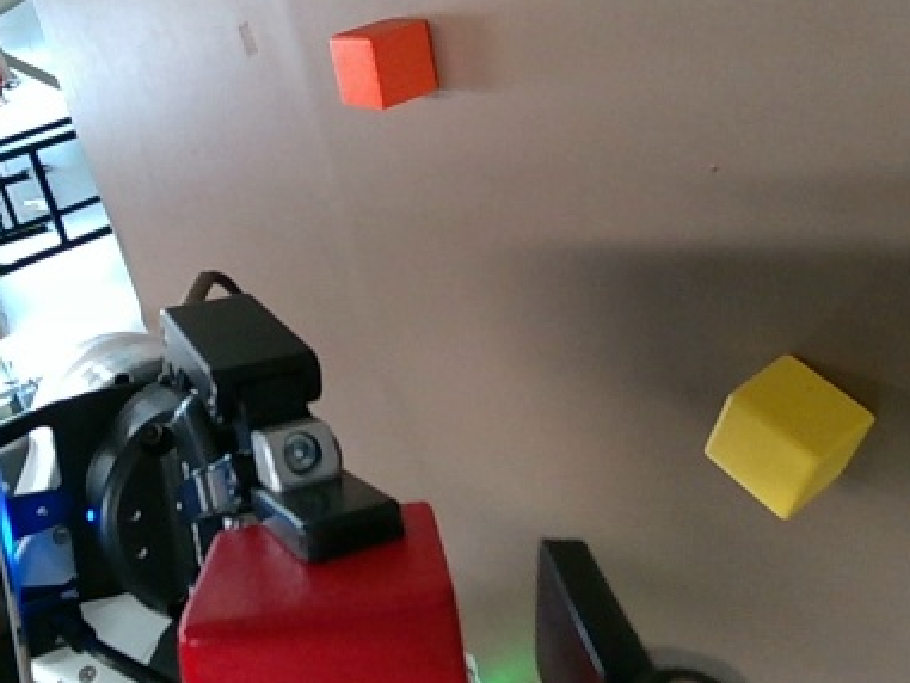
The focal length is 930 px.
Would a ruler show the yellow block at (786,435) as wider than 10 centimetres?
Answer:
no
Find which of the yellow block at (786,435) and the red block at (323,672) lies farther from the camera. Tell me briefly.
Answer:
Probably the yellow block.
